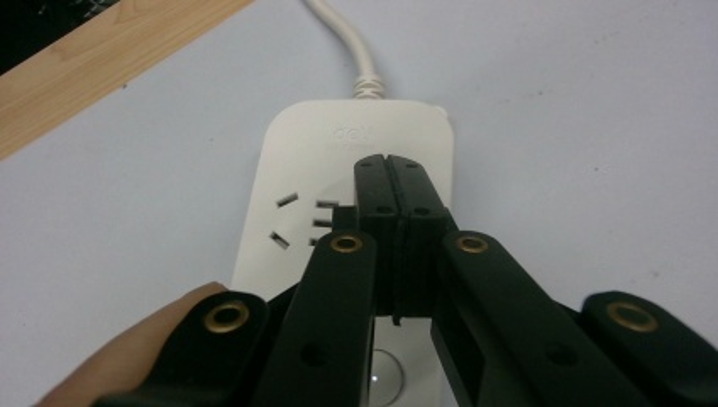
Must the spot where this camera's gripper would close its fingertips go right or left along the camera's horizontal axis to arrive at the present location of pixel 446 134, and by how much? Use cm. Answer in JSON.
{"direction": "right", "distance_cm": 2.0}

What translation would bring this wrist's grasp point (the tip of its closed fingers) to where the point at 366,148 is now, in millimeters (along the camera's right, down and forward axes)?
(-7, -21, 19)

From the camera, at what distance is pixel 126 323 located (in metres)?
0.162

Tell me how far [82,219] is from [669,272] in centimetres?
25.6

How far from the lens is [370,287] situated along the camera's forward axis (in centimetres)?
6.4

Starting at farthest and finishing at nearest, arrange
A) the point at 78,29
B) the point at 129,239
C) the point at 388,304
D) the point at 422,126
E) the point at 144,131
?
1. the point at 78,29
2. the point at 144,131
3. the point at 129,239
4. the point at 422,126
5. the point at 388,304

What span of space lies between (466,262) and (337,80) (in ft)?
0.441

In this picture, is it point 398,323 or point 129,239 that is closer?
point 398,323

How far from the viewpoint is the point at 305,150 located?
0.135m

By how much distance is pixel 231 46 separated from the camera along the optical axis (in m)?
0.203

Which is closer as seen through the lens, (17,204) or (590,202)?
(590,202)

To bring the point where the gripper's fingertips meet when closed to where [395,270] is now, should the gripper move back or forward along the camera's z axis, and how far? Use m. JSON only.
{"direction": "back", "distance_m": 0.027}

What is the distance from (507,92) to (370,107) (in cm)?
6.6

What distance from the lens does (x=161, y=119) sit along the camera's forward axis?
0.197 meters

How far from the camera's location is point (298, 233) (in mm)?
126

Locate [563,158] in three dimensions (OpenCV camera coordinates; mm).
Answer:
(81, -18, 145)

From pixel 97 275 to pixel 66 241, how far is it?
3.0 centimetres

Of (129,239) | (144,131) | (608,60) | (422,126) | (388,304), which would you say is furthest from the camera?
(144,131)

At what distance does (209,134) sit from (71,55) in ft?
0.523

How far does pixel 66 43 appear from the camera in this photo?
10.42 inches

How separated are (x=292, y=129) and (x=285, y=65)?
2.69 inches

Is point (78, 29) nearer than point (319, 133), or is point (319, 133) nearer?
point (319, 133)

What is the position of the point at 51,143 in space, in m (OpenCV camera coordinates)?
(-0.177, -0.035, 0.209)

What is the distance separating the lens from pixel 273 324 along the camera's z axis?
0.207 ft

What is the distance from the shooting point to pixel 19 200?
20.1 cm

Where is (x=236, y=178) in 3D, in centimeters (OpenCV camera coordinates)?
(-5.8, -1.2, 17.4)

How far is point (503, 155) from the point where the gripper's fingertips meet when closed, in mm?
67
